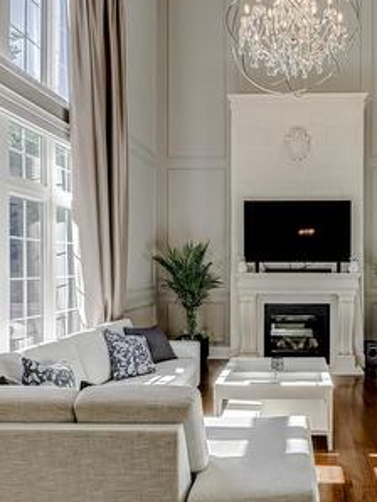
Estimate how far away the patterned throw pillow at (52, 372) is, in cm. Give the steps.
Edge pixels: (22, 372), (75, 375)
Actual size ≈ 28.5 cm
Size in pixels = √((75 − 22)² + (375 − 372)²) = 53 px
Focal length ≈ 510 px
Distance from the camera = focal length × actual size ÷ size in pixels = 510 × 28.5 ÷ 53 = 274.2 cm
